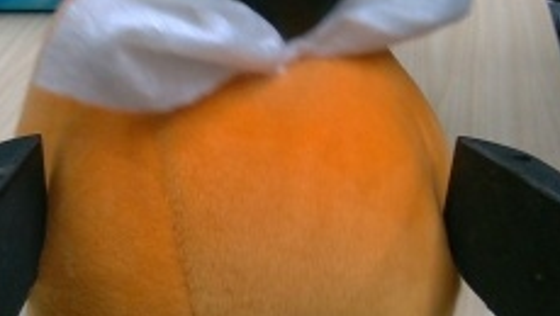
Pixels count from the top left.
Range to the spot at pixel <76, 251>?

About 7.9 centimetres.

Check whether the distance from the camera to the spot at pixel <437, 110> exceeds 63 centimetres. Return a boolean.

false

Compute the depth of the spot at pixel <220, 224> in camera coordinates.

Somewhere near 8.5 centimetres.

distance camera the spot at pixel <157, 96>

8.0 centimetres from the camera.

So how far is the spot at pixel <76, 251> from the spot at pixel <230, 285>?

Around 2.5 centimetres, point to point.

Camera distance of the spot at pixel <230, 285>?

I'd say 8.5 centimetres.

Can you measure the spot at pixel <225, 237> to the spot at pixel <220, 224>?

0.2 centimetres

